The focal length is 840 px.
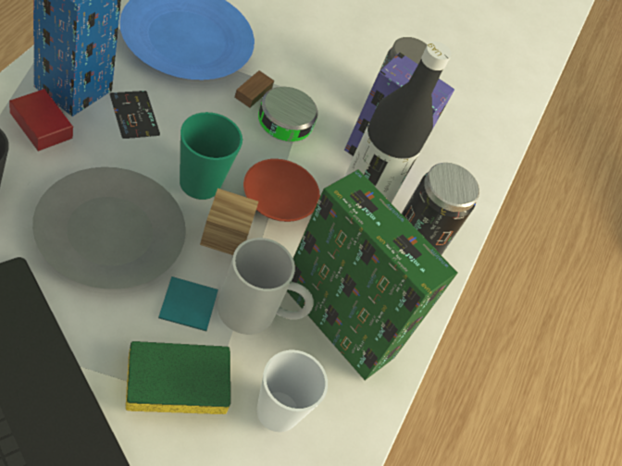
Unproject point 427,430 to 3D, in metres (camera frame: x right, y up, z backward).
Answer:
(0.265, -0.451, -1.911)

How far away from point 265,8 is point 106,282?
0.601 m

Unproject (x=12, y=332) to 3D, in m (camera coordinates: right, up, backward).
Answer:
(-0.335, -0.112, -0.946)

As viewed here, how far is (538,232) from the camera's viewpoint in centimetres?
235.7

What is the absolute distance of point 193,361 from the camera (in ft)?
3.167

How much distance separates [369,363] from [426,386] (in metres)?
1.004

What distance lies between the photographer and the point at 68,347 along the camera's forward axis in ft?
3.129

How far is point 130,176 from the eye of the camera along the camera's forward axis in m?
1.109

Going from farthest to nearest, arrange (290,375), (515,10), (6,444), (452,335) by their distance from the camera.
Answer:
(452,335), (515,10), (290,375), (6,444)

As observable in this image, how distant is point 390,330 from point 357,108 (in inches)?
18.70

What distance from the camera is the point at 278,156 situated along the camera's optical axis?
3.983ft

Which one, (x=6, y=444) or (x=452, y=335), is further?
(x=452, y=335)

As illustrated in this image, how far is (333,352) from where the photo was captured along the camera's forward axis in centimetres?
105.2

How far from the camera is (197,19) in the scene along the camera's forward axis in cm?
132.9

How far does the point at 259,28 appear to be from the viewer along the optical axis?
53.63 inches

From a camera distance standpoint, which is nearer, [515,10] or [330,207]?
[330,207]

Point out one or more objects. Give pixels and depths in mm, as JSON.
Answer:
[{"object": "box", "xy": [366, 273], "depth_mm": 936}, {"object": "block", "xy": [254, 89], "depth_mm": 1255}, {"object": "plate", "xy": [108, 227], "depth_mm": 1066}, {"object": "mug", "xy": [261, 272], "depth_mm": 1047}]

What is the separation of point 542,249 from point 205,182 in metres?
1.462
